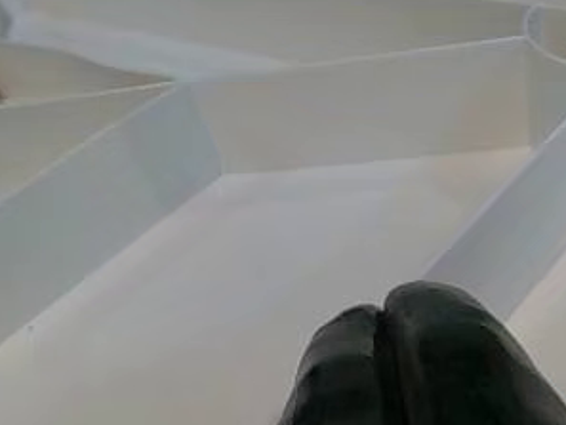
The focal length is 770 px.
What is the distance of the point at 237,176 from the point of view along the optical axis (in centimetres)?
21.4

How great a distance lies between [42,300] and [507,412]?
14.5 centimetres

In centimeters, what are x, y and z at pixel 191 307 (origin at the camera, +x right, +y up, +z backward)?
(-2.1, -2.2, -17.7)

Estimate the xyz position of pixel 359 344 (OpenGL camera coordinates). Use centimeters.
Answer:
(0.8, -1.4, -8.0)

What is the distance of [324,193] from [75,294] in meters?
0.066

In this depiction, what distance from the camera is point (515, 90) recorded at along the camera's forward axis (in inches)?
7.34

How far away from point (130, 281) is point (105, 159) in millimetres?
32

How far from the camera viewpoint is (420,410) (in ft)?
0.222

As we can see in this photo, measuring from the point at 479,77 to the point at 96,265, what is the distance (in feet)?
0.346

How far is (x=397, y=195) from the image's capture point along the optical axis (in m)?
0.188

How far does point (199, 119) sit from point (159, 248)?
38mm

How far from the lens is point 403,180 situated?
0.631 feet

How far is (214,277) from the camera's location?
0.602 ft

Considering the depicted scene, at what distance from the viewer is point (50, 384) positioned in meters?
0.169

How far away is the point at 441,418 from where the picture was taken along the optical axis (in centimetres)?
6.6

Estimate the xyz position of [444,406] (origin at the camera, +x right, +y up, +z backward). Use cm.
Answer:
(1.4, -1.7, -6.6)

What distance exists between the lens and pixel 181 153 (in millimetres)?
208
